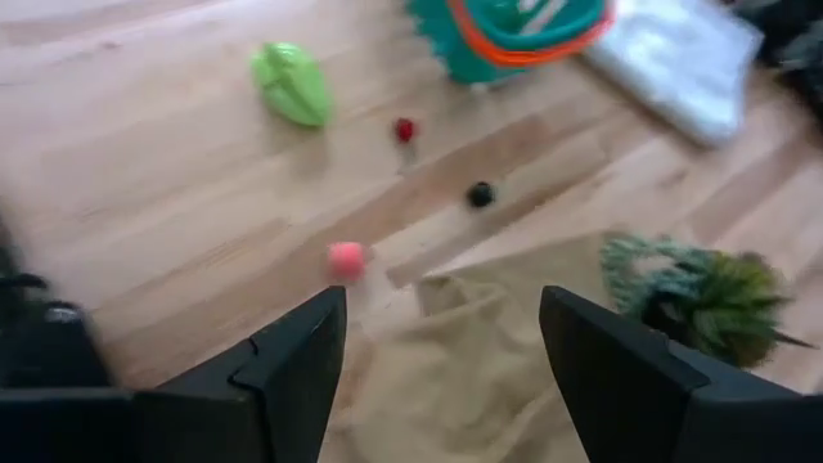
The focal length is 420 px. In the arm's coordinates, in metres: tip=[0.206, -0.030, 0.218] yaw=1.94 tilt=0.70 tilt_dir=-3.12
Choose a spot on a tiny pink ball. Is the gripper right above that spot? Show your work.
Tiny pink ball: pixel (346, 259)
Going straight down, the gripper lands at: (346, 345)
Error right in the image ~ -0.006 m
Error up in the image ~ 0.062 m
Image right, in the arm's axes = (cos(yaw), sin(yaw)) = (cos(1.94), sin(1.94)) = (-0.361, 0.933)
Image up, in the arm's axes = (-sin(yaw), cos(yaw)) = (-0.933, -0.361)
Move = error right * image right + error up * image up = -0.006 * (-0.361, 0.933) + 0.062 * (-0.933, -0.361) = (-0.056, -0.028) m
Goal = tip + move = (0.206, -0.030) + (-0.056, -0.028) = (0.150, -0.058) m
Length of the move = sqrt((-0.056)**2 + (-0.028)**2) = 0.063 m
Lined up (within 0.02 m)? 0.063 >= 0.02, so no
